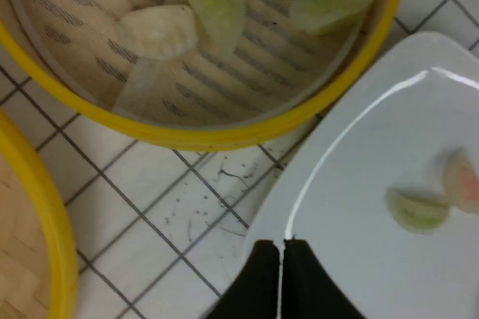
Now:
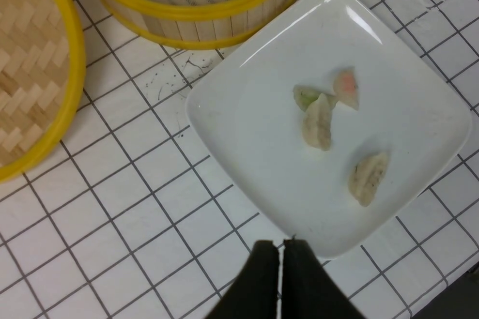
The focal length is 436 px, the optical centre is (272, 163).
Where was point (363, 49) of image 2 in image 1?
[475, 118]
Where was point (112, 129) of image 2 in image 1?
[131, 302]
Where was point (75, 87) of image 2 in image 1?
[67, 279]
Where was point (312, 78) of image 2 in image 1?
[410, 174]
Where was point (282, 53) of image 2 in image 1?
[363, 143]
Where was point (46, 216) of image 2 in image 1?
out of view
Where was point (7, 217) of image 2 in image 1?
out of view
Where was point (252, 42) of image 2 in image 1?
[322, 139]
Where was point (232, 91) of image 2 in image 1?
[300, 216]
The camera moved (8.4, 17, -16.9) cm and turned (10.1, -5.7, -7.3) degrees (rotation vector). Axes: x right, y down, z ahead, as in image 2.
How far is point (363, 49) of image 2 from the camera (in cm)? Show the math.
In image 1: (475, 118)
Lens distortion: small
Without the rotation = (475, 118) rotated by (-10.1, 5.7, 7.3) degrees = (531, 225)
Shift in y = 225 - 49 = 176 px
Pixels from centre = 225 - 163 = 62 px
Depth = (focal length * move down - pixels from centre * move ahead) / shift = (436 * 17 - 62 * (-16.9)) / 176 = (7412 - (-1047.8)) / 176 = 8459.8 / 176 = 48.1 cm
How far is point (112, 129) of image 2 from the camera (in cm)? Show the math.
In image 1: (131, 302)
Lens distortion: small
Without the rotation = (131, 302) rotated by (-10.1, 5.7, 7.3) degrees = (147, 369)
Shift in y = 369 - 129 = 240 px
Pixels from centre = 369 - 163 = 206 px
Depth = (focal length * move down - pixels from centre * move ahead) / shift = (436 * 17 - 206 * (-16.9)) / 240 = (7412 - (-3481.4)) / 240 = 10893.4 / 240 = 45.4 cm
